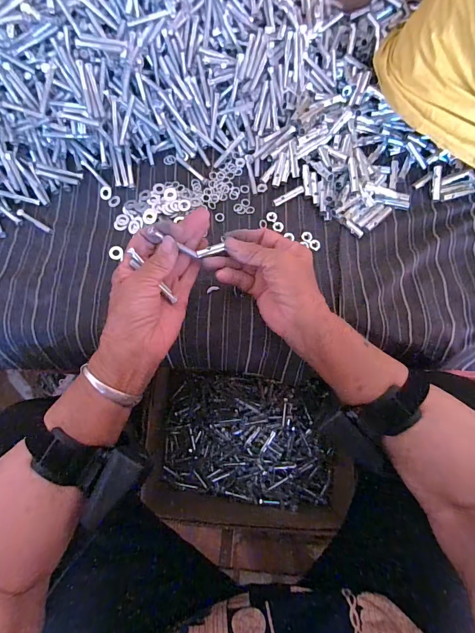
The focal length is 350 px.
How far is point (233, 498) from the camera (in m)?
0.67
